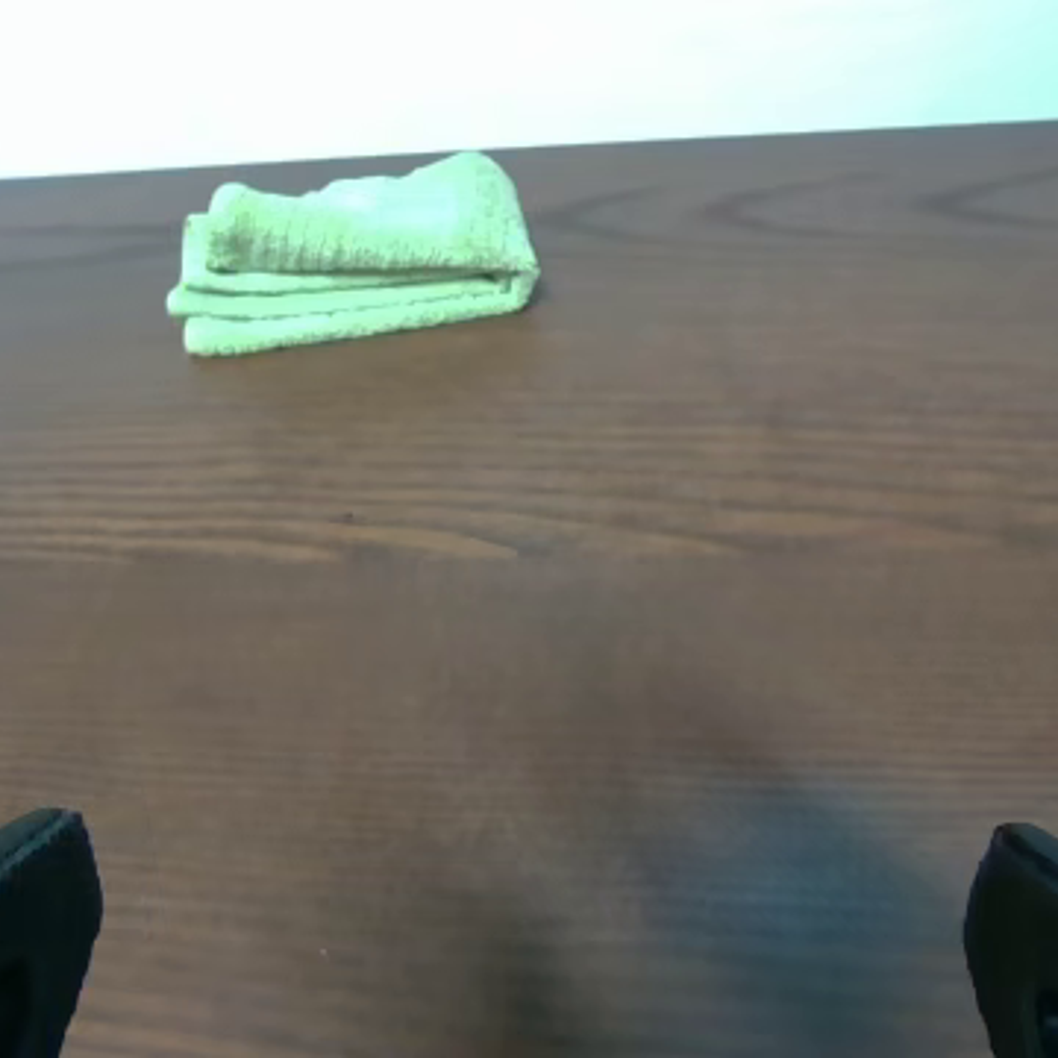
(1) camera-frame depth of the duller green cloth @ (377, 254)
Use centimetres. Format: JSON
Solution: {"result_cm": 43.0}
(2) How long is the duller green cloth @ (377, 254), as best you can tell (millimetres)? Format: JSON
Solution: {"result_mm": 160}
